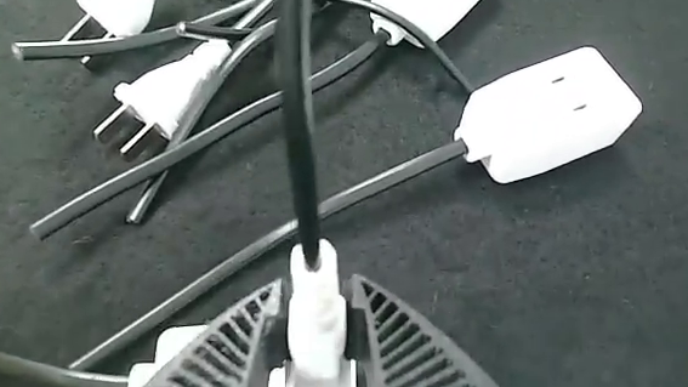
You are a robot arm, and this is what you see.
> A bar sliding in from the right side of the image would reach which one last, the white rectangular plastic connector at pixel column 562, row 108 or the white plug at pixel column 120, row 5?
the white plug
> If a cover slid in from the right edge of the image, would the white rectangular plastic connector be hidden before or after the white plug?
before
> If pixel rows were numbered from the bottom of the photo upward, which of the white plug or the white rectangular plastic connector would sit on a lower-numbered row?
the white rectangular plastic connector
